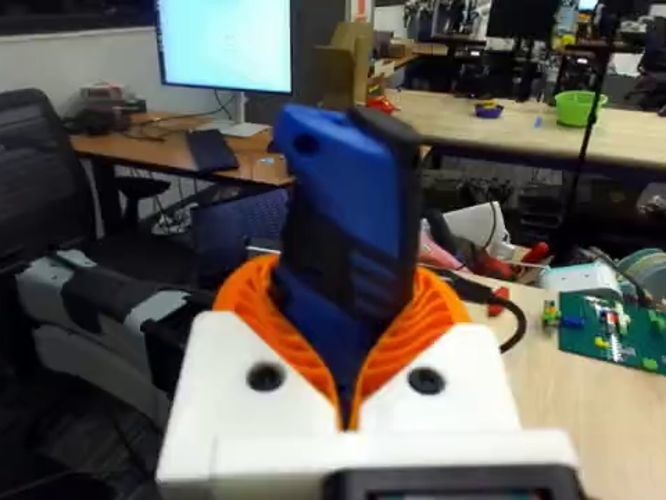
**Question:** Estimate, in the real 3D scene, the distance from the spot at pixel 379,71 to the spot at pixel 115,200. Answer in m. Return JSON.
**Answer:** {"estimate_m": 1.479}

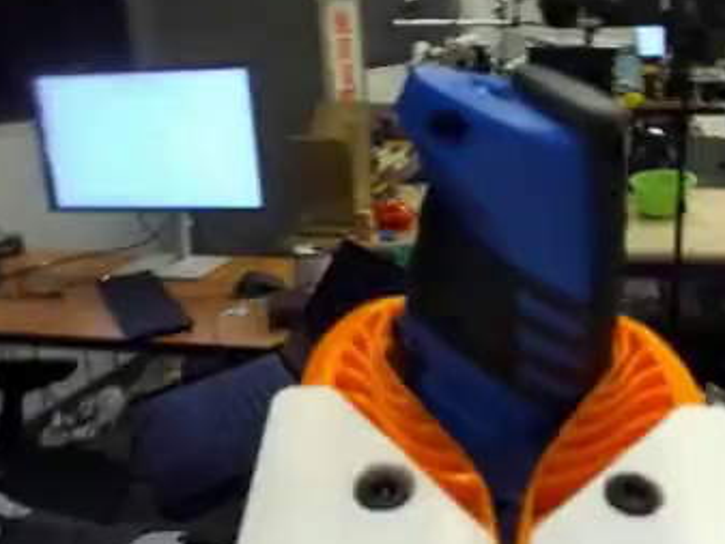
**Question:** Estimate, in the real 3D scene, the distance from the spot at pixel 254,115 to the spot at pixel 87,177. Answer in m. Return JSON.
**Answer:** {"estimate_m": 0.498}

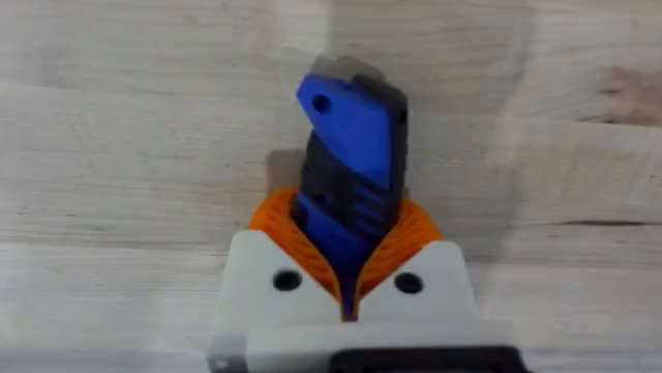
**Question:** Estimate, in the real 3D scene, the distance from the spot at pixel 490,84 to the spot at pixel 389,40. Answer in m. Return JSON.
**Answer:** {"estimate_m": 0.052}

